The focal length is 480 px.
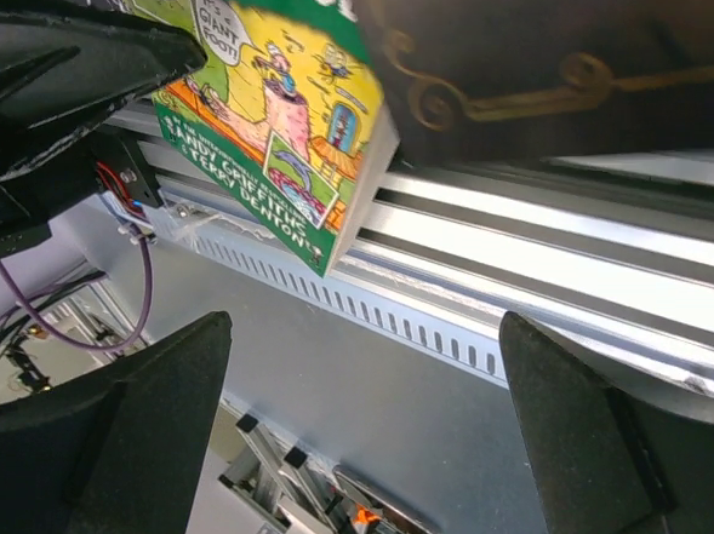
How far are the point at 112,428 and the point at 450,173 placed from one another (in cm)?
16.0

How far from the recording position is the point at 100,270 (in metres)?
0.741

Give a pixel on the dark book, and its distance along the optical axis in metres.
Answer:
(547, 52), 0.062 metres

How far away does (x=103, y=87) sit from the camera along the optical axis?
15.7 centimetres

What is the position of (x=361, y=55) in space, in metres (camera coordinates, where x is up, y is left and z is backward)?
(0.061, -0.001, -0.136)

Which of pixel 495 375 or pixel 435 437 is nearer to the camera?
pixel 495 375

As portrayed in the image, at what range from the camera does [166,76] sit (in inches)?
6.29

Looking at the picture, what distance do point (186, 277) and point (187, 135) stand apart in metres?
0.272

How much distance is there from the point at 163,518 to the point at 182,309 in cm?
51.7

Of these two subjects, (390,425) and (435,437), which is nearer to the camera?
(435,437)

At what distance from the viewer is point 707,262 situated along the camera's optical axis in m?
0.153

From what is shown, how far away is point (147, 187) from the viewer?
15.28 inches

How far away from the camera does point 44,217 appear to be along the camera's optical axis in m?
0.392

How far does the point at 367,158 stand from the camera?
17.1 cm

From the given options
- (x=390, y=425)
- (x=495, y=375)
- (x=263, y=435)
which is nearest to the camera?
(x=495, y=375)

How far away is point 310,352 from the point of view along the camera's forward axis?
16.46 inches

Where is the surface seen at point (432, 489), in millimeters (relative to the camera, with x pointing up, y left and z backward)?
(-210, -71, -445)
